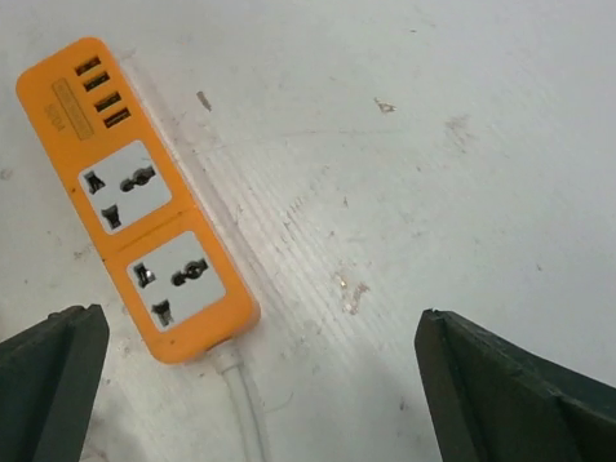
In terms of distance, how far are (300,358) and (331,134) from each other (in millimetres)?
111

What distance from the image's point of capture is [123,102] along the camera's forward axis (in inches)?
10.12

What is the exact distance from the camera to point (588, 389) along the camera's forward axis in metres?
0.093

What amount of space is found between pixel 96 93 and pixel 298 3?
0.389 feet

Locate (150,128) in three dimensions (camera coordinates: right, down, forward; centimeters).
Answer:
(-7.2, -4.7, 25.4)

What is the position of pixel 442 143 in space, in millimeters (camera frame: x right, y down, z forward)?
(66, -43, 284)

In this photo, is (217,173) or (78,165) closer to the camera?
(78,165)

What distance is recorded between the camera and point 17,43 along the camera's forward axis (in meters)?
0.300

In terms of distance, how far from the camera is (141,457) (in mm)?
250

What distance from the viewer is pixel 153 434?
25.2cm

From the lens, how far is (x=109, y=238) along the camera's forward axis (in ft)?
0.796

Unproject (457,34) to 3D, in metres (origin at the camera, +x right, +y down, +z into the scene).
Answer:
(0.077, -0.101, 0.298)

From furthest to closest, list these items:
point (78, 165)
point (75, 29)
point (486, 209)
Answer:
point (75, 29)
point (486, 209)
point (78, 165)

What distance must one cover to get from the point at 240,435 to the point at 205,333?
0.056 meters

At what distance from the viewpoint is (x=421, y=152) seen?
283 millimetres

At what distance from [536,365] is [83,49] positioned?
0.804 feet

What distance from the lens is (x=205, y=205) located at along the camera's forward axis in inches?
10.89

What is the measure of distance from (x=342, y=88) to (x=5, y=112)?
17.9cm

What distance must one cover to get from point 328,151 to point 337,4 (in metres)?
0.083

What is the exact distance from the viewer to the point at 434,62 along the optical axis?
0.294m

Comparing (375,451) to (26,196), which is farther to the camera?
(26,196)

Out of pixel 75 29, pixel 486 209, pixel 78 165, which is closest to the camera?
pixel 78 165

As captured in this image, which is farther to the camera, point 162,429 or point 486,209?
point 486,209
